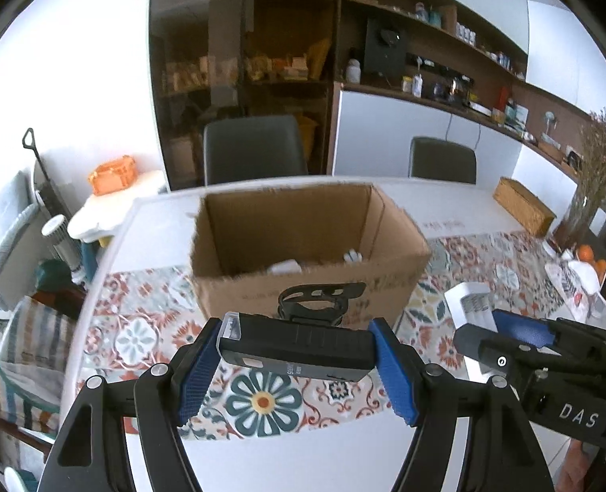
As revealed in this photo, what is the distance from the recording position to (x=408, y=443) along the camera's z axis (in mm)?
201

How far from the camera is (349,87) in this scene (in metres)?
0.91

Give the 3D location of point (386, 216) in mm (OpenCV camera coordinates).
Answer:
(112, -40, 313)

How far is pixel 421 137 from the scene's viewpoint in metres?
0.73

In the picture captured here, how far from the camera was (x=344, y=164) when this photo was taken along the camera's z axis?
3.782 ft

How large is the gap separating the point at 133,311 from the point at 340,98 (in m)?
1.08

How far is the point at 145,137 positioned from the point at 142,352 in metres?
1.46

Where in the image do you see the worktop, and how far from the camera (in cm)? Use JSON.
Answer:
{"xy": [299, 466], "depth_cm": 18.5}

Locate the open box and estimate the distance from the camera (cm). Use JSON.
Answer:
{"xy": [299, 274], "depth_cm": 19.8}

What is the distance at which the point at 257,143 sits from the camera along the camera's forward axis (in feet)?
2.85

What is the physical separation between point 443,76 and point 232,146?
1.56 m

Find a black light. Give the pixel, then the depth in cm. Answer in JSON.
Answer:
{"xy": [295, 348], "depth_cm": 9.8}

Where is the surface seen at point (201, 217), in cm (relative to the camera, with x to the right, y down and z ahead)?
(-11.6, -3.4, 26.3)

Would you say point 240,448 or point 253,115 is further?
point 253,115

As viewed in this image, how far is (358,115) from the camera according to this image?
3.271 feet

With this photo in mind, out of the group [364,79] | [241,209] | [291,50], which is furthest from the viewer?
[364,79]

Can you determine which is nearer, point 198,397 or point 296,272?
point 198,397

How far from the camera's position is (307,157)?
129.0cm

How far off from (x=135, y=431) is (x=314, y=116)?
1406 millimetres

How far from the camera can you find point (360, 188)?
1.080 feet
